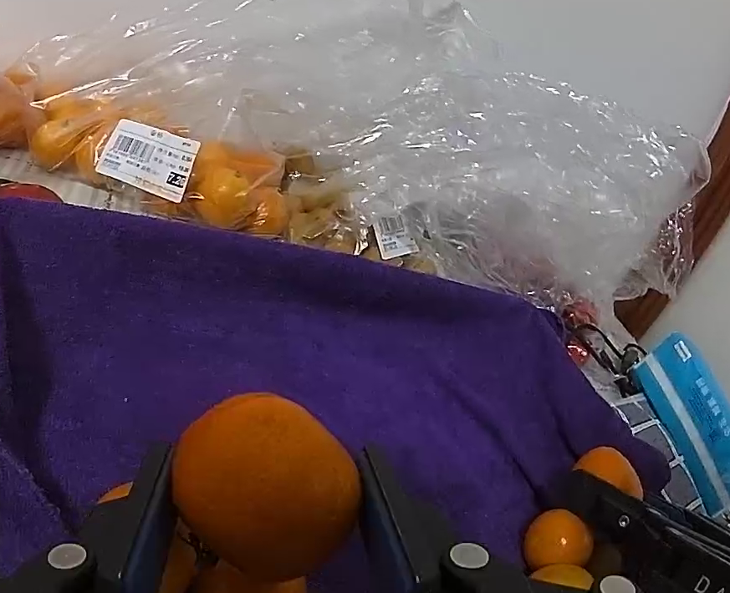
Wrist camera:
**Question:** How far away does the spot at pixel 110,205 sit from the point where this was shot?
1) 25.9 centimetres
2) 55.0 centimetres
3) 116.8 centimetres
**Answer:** 1

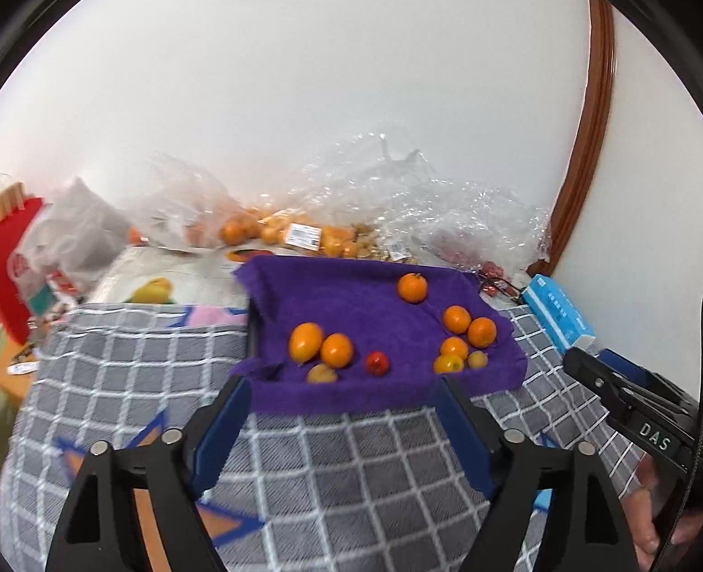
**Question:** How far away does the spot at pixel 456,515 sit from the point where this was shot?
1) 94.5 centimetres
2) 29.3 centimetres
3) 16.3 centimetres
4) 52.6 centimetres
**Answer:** 3

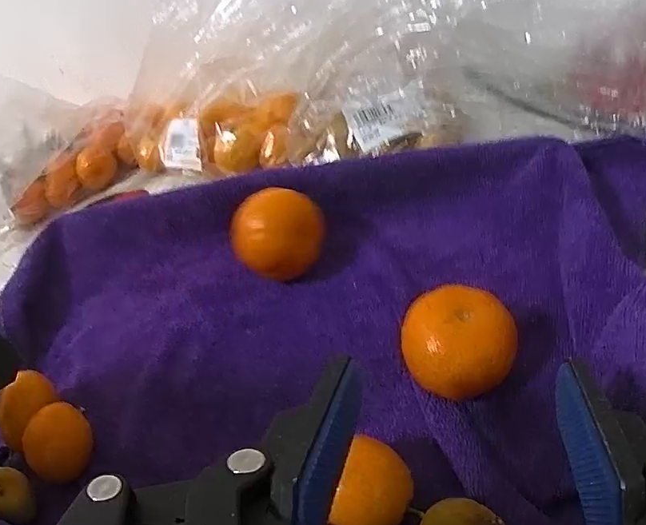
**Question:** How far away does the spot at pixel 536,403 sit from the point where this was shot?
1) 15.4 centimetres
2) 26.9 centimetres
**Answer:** 1

